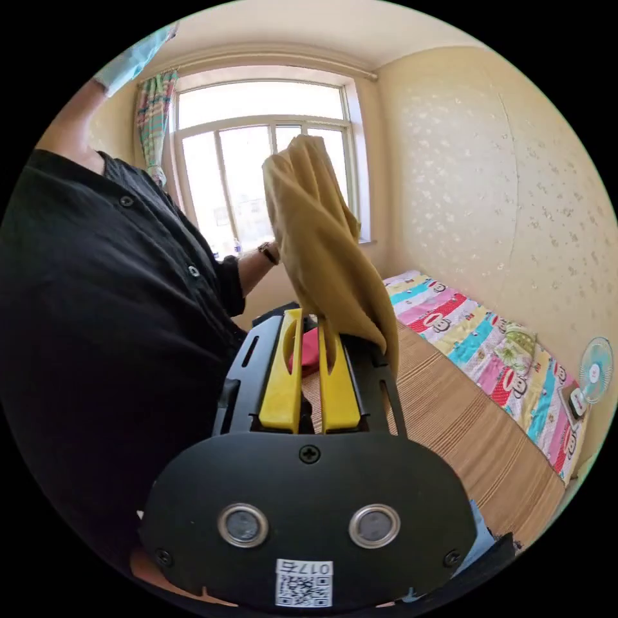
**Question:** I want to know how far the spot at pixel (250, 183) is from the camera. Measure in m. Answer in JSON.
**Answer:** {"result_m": 1.690}

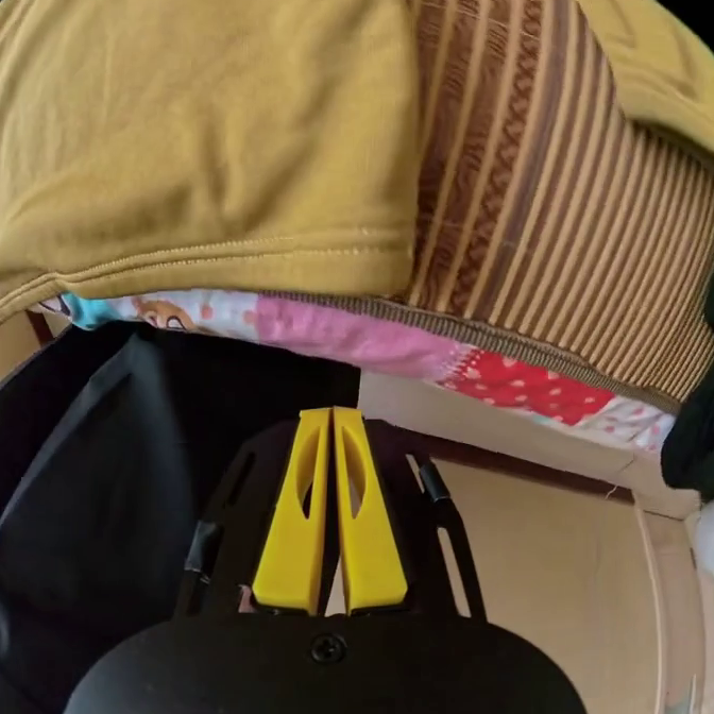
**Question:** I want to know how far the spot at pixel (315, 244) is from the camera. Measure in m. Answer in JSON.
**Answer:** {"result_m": 0.136}

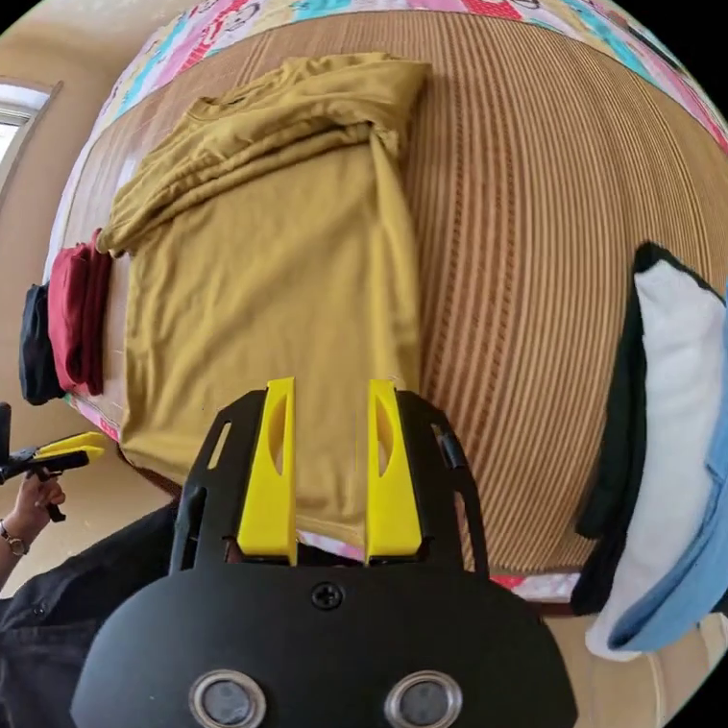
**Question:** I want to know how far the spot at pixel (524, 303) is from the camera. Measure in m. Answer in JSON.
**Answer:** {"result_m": 0.271}

